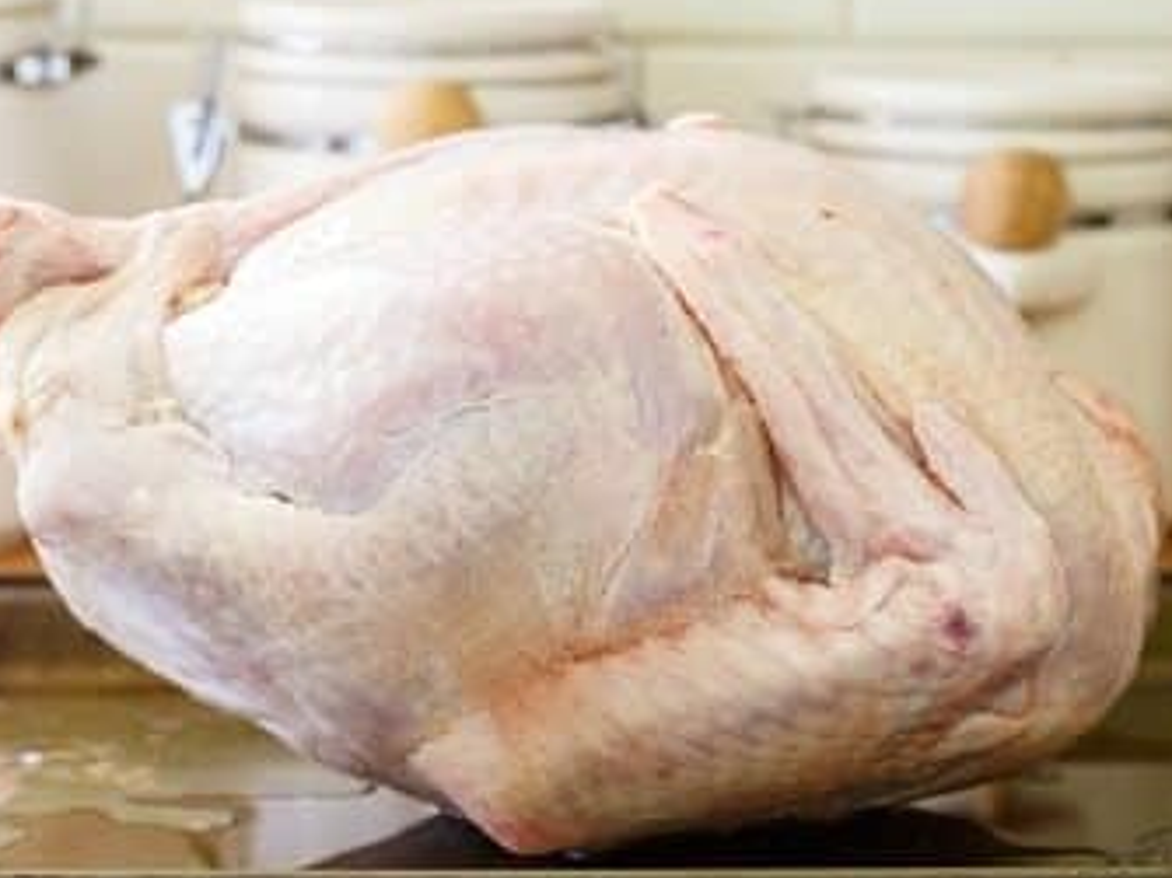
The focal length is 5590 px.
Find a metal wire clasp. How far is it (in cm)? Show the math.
Position in the image: (201, 127)
Edge pixels: (190, 201), (218, 40)
Apparent span = sqrt((218 - 190)^2 + (201 - 40)^2) = 163 px
True span ≈ 5.2 cm
Distance = focal length * true span / apparent span = 5590 * 5.2 / 163 = 178.3 cm
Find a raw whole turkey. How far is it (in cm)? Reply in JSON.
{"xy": [561, 473], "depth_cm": 139.2}
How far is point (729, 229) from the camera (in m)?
1.43
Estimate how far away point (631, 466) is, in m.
1.40
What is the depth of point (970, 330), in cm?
143.6
